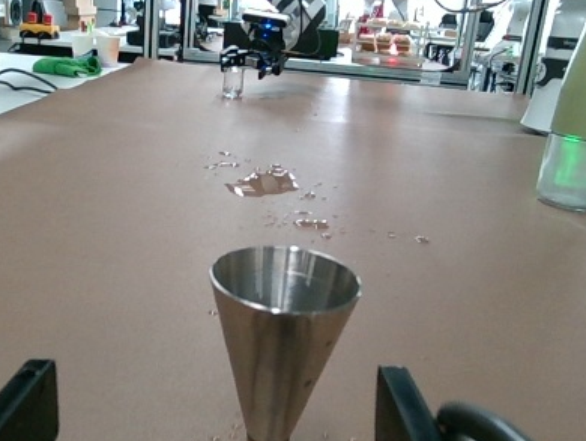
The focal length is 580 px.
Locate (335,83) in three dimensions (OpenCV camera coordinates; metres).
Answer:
(0.122, -0.395, 1.668)

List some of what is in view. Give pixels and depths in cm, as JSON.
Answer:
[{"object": "jigger", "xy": [281, 328], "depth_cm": 16.6}]

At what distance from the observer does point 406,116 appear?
1232mm

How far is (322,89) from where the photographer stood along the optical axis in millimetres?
1499

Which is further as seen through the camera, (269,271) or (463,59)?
(463,59)

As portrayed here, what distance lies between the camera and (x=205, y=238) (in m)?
0.50

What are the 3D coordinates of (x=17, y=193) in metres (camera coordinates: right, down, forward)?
(-0.272, -0.026, 0.555)

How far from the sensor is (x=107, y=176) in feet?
2.08

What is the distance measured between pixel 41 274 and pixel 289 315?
0.30 m

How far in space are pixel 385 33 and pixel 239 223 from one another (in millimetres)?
2285

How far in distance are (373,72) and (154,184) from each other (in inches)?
75.28

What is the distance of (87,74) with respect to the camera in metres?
1.44

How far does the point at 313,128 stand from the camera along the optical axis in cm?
101.1

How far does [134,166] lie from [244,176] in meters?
0.13

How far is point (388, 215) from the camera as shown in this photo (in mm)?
613

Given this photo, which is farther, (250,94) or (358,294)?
(250,94)

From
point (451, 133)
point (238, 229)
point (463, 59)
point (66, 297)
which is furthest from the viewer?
point (463, 59)

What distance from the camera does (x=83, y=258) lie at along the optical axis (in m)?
0.44
